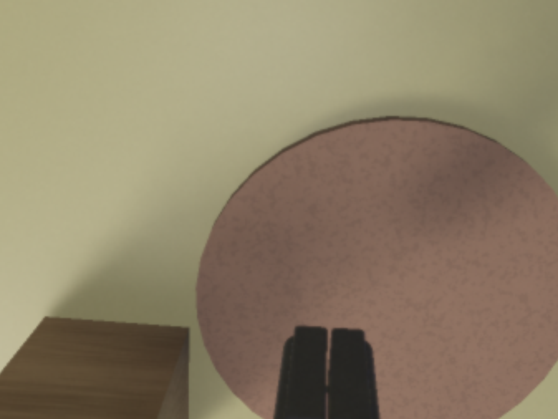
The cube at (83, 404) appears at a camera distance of 12cm.
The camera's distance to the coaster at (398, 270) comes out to 13cm.
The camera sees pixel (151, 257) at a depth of 14cm.
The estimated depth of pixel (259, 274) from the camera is 13cm.
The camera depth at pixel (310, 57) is 12cm.
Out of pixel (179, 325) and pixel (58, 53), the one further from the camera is pixel (179, 325).
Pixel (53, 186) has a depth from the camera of 13cm.
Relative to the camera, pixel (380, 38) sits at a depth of 12cm.
